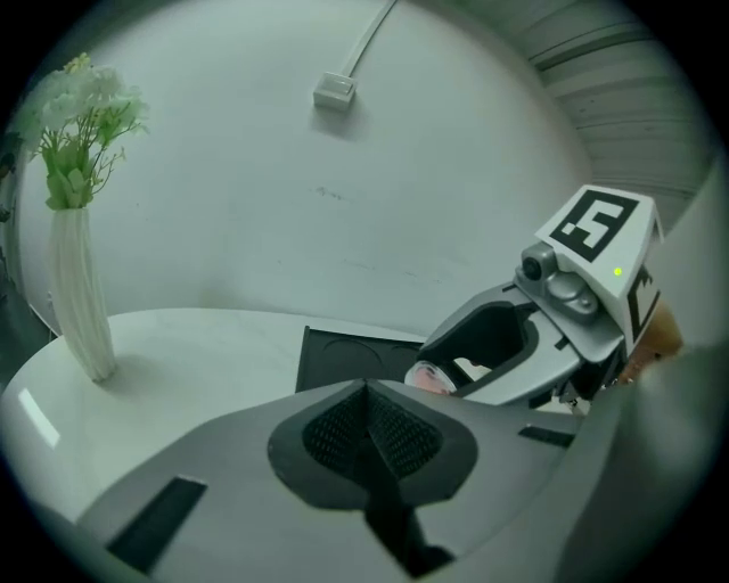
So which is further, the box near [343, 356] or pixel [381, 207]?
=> pixel [381, 207]
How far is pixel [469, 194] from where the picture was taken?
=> 46.1cm
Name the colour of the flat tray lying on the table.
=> black
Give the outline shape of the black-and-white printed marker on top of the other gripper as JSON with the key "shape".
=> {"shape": "square"}
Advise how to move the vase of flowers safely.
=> Grip the vase gently around its body and keep it upright so that it doesn't tip over.
